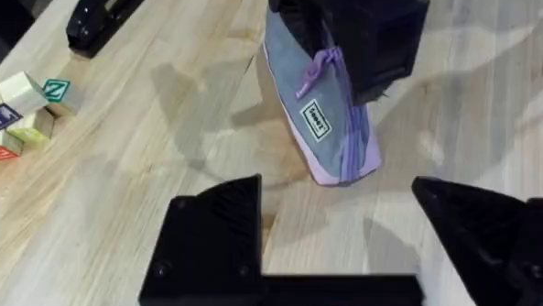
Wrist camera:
I'm wondering how far the surface at <441, 6> is from the surface at <266, 146>.
Options: 652 millimetres | 306 millimetres
306 millimetres
From where this photo was taken, how far away is the surface at <15, 275>?
Options: 315 millimetres | 950 millimetres | 657 millimetres | 455 millimetres
315 millimetres
What's the difference between how far the surface at <441, 6> is and how far the surface at <266, 146> is from the camera?
Options: 82 millimetres | 167 millimetres | 20 millimetres | 40 millimetres
82 millimetres
Note to self: check how much farther the surface at <389, 154> is from the camera than the surface at <326, 121>.
Options: 230 millimetres | 116 millimetres | 59 millimetres | 455 millimetres
59 millimetres
